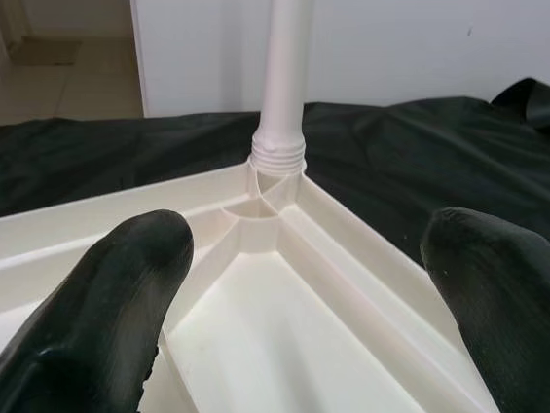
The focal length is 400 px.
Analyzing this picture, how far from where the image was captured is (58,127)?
378mm

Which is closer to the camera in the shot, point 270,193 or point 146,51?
point 270,193

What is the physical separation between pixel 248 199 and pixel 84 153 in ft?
0.561

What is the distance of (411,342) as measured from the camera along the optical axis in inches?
8.50

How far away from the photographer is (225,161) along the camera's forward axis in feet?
1.214

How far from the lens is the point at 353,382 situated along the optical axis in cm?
20.6

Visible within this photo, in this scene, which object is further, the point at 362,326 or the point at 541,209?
the point at 541,209

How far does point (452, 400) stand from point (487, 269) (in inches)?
6.17

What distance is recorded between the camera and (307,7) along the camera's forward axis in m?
0.257

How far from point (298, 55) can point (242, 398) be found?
0.216 meters

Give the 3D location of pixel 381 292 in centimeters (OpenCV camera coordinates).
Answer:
(6.7, 5.4, 24.6)

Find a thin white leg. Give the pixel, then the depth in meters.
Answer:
(285,61), 0.272 meters

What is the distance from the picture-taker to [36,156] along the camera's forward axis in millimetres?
339

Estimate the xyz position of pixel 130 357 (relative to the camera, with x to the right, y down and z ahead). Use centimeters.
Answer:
(-2.5, 2.6, 6.8)

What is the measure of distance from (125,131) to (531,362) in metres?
0.399

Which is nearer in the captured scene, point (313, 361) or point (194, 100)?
point (313, 361)

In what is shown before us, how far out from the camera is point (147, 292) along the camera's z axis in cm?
7.4

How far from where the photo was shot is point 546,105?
0.553 meters
